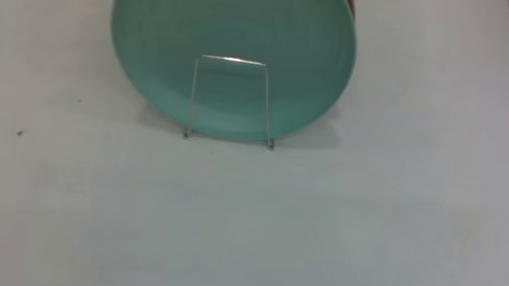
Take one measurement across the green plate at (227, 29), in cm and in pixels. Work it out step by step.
Real size ≈ 20.8 cm
Edges: (125, 73), (352, 73)
Size in pixels = 352 - 125 = 227 px
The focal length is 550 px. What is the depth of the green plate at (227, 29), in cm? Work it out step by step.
Depth = focal length * real size / size in pixels = 550 * 20.8 / 227 = 50.4 cm
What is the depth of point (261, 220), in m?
0.49
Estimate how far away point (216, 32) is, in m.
0.52
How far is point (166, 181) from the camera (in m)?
0.51
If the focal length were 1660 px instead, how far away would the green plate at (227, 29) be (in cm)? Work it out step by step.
Depth = focal length * real size / size in pixels = 1660 * 20.8 / 227 = 152.1 cm
